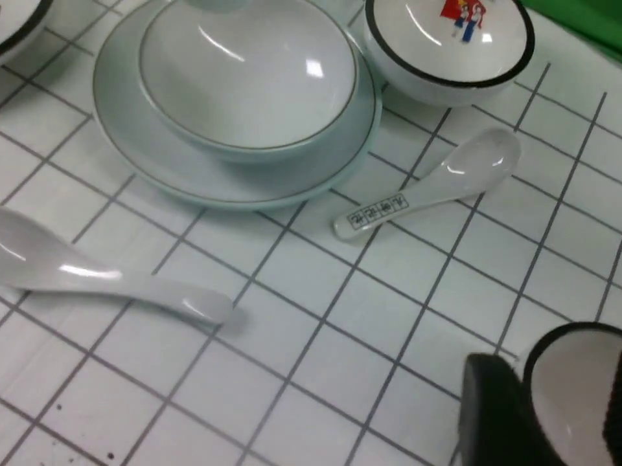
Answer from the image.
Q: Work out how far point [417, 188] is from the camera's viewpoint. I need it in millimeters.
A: 368mm
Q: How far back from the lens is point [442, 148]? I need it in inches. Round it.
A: 16in
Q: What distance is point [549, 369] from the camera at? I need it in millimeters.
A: 268mm
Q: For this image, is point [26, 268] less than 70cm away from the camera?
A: yes
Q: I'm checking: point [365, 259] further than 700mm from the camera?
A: no
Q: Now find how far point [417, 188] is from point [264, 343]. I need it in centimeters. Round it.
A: 14cm
